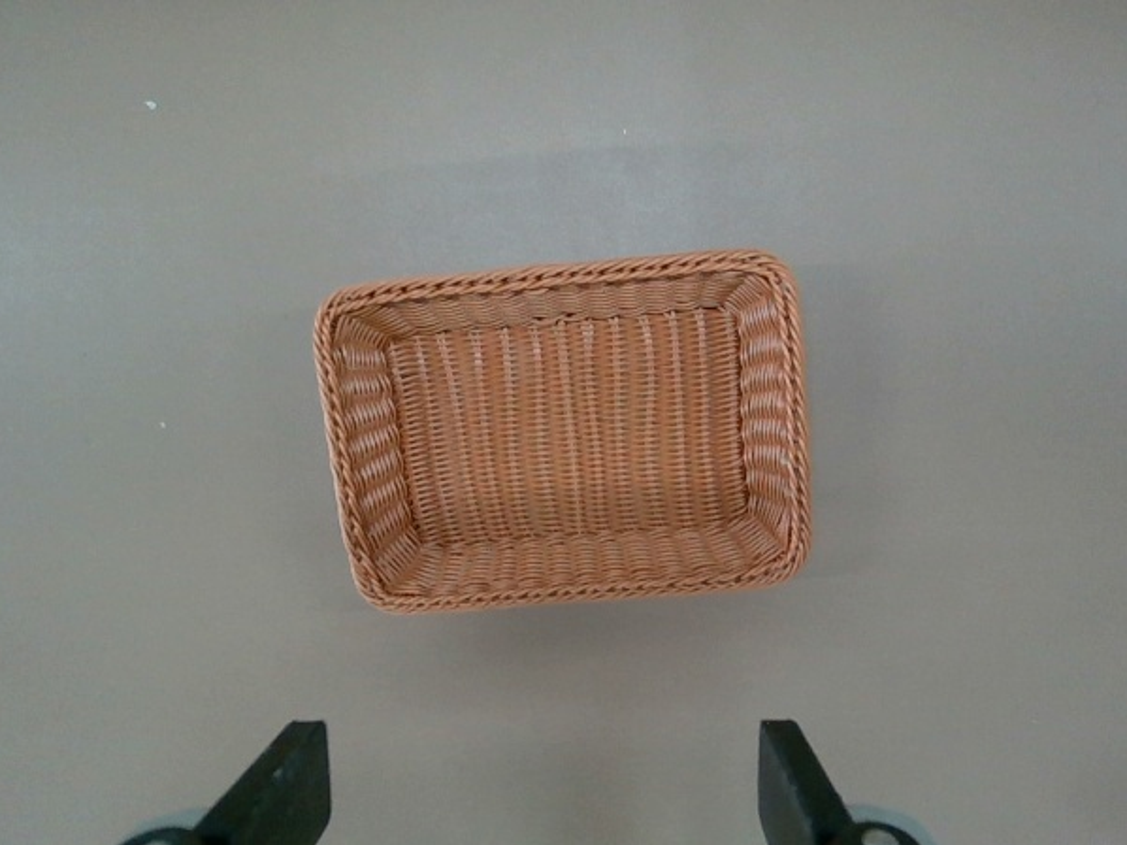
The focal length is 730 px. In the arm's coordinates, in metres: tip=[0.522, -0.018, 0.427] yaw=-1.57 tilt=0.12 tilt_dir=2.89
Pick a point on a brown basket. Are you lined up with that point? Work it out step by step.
Brown basket: at (562, 432)
Going straight down, the gripper lands at: (594, 430)
Offset right in the image ≈ -0.025 m
Offset up in the image ≈ -0.001 m
Image right, in the arm's axes = (cos(yaw), sin(yaw)) = (cos(-1.57), sin(-1.57)) = (0.001, -1.000)
Image up, in the arm's axes = (-sin(yaw), cos(yaw)) = (1.000, 0.001)
Move = offset right × image right + offset up × image up = -0.025 × (0.001, -1.000) + (-0.001) × (1.000, 0.001) = (-0.001, 0.025) m
Target = tip + move = (0.522, -0.018) + (-0.001, 0.025) = (0.521, 0.007) m
Distance to move = √((-0.001)² + 0.025²) = 0.025 m
Lined up (within 0.02 m)? 0.025 ≥ 0.02, so no
